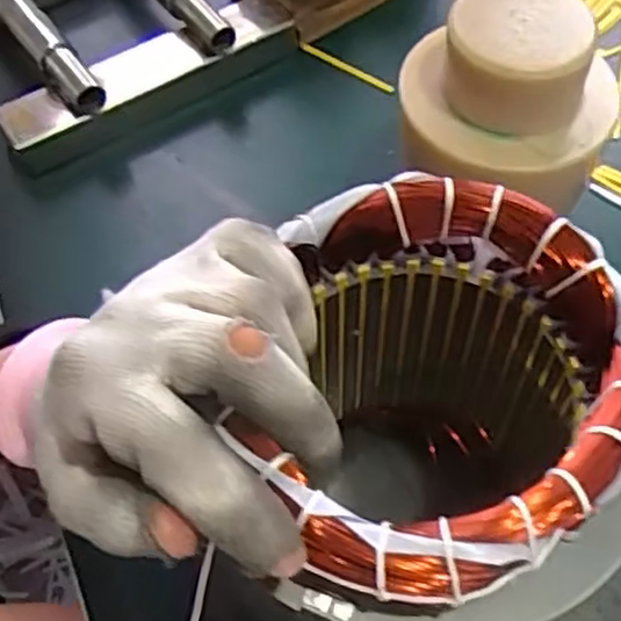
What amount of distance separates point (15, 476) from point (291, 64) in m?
0.77

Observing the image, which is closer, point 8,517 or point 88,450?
point 88,450

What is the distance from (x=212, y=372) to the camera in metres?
0.21

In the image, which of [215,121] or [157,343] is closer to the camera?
[157,343]

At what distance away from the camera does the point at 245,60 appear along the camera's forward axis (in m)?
0.54

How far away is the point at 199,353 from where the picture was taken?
213 millimetres

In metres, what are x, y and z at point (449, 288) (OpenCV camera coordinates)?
(0.051, -0.008, 0.297)

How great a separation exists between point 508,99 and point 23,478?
0.92 m

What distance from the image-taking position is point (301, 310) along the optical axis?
24.4 cm

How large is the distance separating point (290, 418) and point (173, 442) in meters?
0.03

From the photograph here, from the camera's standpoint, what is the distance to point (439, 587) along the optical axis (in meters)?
0.21

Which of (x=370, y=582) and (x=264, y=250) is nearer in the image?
(x=370, y=582)

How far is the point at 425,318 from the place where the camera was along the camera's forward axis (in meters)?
0.31

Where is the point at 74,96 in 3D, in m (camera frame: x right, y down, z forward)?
(-0.137, -0.124, 0.497)

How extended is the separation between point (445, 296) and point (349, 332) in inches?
1.64

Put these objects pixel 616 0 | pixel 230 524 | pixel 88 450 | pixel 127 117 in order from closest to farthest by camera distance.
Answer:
pixel 230 524 < pixel 88 450 < pixel 127 117 < pixel 616 0

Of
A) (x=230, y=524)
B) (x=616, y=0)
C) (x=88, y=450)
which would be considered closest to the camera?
(x=230, y=524)

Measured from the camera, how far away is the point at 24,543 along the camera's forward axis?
1084 millimetres

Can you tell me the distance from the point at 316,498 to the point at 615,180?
1.185 ft

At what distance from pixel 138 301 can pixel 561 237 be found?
0.14 meters

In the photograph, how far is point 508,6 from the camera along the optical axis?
0.39 meters

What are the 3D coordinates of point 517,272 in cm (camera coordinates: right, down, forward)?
(7.3, -1.3, 28.3)

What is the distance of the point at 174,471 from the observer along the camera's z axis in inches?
8.04
